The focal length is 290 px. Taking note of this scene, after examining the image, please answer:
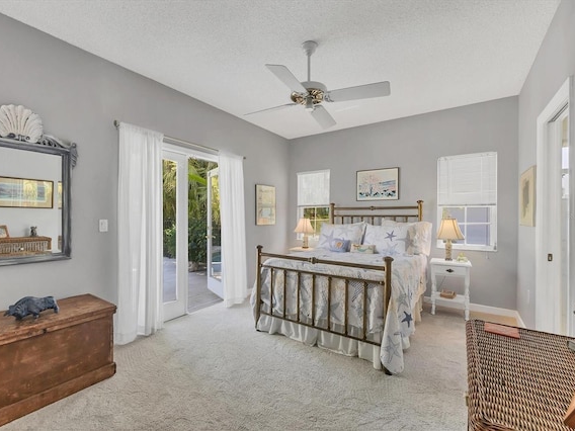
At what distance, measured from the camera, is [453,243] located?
4.23 metres

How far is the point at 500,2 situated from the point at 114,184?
11.8 ft

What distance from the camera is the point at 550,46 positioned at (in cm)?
236

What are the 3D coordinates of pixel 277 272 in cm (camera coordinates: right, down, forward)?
(-11, 61, 309)

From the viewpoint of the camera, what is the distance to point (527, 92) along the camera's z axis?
10.6 ft

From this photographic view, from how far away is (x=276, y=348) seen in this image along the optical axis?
2824mm

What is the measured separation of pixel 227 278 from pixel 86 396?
7.30 feet

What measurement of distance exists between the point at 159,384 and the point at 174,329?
1120mm

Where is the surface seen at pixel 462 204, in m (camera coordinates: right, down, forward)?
(2.45, -0.15, 4.16)

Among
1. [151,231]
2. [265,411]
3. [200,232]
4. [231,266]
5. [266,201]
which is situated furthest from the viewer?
[200,232]

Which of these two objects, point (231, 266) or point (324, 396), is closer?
point (324, 396)

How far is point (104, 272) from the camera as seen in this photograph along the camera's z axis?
2.82m

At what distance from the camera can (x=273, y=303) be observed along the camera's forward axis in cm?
314

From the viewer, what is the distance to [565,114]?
2.30 meters

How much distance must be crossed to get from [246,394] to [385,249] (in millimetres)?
2487

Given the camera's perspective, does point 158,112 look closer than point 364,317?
No

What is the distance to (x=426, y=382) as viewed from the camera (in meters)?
2.29

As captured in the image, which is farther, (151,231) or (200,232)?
(200,232)

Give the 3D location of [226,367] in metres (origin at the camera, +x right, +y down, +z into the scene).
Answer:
(-0.53, 1.31, 2.47)

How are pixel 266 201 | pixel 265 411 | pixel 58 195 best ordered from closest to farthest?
pixel 265 411 → pixel 58 195 → pixel 266 201

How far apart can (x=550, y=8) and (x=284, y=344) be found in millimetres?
3496

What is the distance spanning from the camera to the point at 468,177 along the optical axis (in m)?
4.13

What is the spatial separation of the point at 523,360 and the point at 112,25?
332 cm
